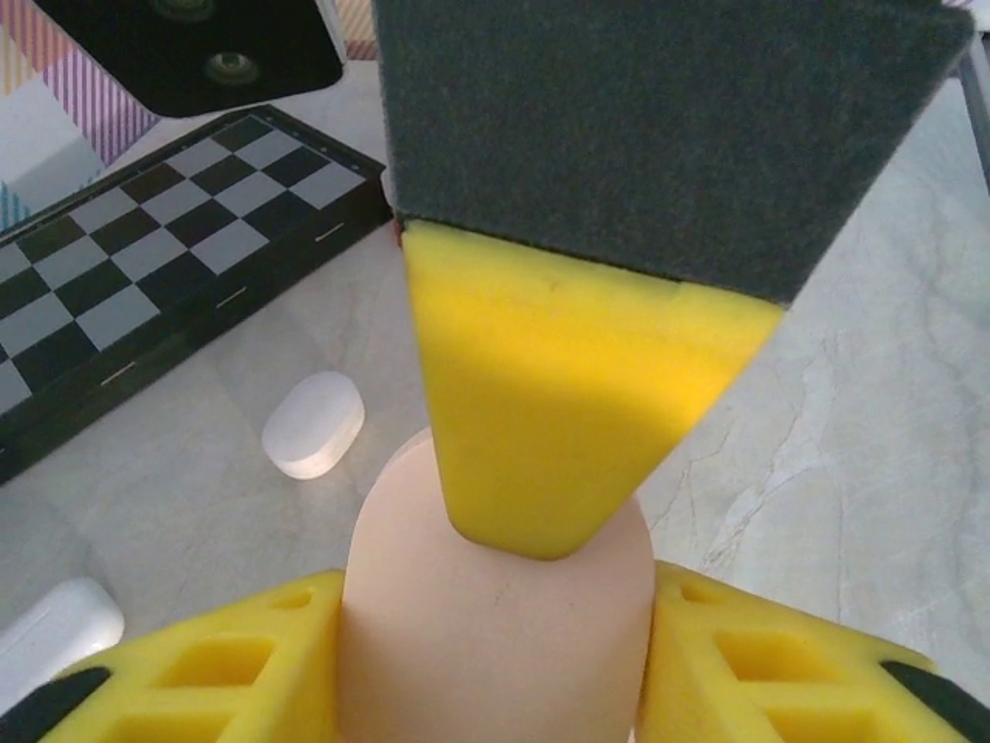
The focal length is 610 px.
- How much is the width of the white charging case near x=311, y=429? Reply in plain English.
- Measured across, the white charging case near x=311, y=429 comes to 5.8 centimetres.
